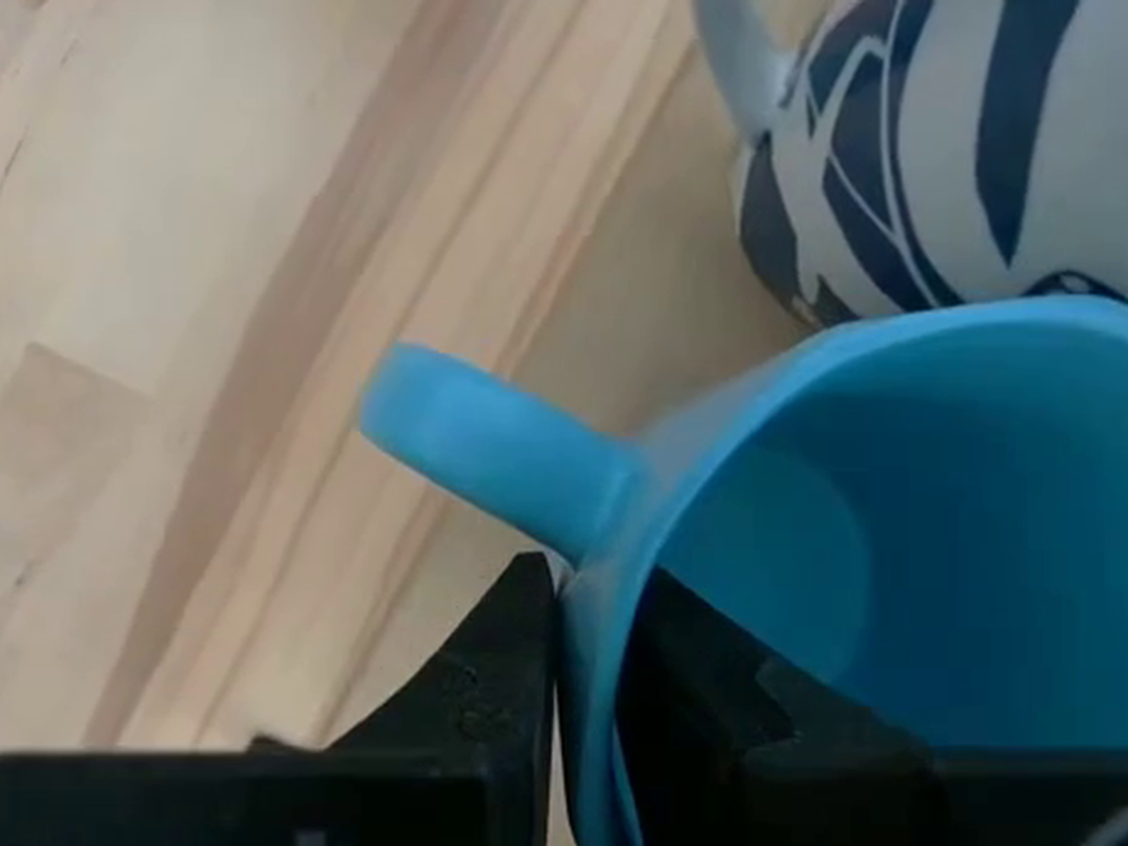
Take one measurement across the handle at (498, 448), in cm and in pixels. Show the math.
Real span: about 3.5 cm
Endpoints: (372, 382), (608, 506)
Span in pixels = sqrt((608 - 372)^2 + (506 - 382)^2) = 267 px
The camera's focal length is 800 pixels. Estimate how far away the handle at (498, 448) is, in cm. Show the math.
Distance = focal length * real span / span in pixels = 800 * 3.5 / 267 = 10.5 cm
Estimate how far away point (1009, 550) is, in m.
0.121
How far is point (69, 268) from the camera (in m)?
0.287
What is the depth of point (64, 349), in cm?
29.0
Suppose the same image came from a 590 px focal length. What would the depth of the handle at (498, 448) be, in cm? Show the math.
Distance = focal length * real span / span in pixels = 590 * 3.5 / 267 = 7.7 cm
